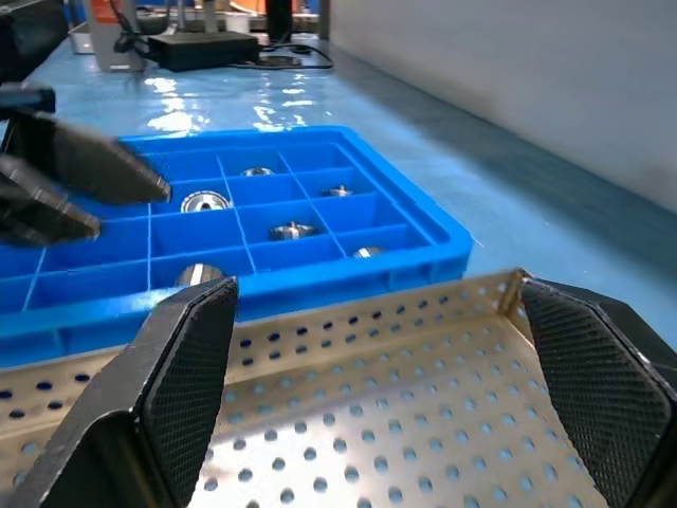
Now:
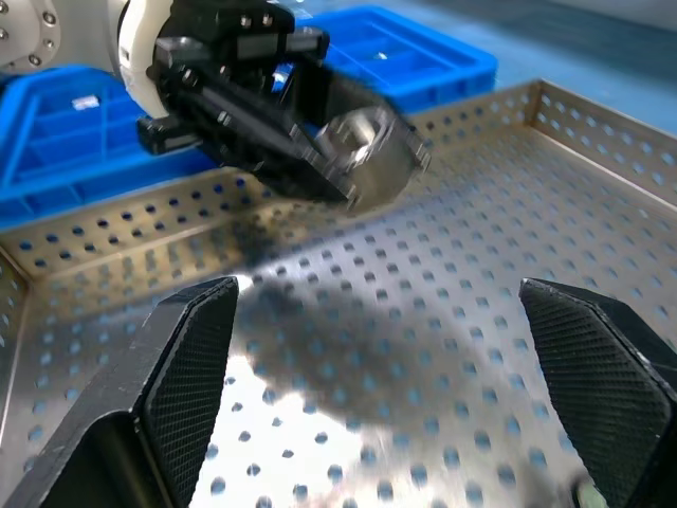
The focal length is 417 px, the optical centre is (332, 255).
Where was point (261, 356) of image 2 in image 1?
out of view
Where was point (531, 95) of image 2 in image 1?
[510, 284]
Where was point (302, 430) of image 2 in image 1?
out of view
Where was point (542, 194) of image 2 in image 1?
[515, 443]
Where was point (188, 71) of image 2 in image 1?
out of view
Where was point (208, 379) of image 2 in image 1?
on the gripper
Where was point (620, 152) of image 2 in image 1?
hidden
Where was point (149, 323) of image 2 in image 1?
on the gripper
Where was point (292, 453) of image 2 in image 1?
out of view
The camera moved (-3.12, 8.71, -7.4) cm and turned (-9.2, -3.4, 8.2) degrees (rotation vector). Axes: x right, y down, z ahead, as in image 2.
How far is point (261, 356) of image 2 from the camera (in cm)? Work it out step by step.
In image 1: out of view, so can't triangulate
Estimated depth ≈ 20.8 cm
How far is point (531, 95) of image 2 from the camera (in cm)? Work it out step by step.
In image 1: (510, 284)
Lens distortion: small
With the camera's turn undone = (510, 284) rotated by (9.2, 3.4, -8.2) degrees = (539, 188)
Parallax in y = 188 - 95 = 93 px
Pixels from centre = 188 - 255 = -67 px
Depth = (focal length * move down - pixels from centre * move ahead) / parallax = (417 * 8.71 - (-67) * (-7.4)) / 93 = (3632.07 - 495.8) / 93 = 3136.27 / 93 = 33.7 cm
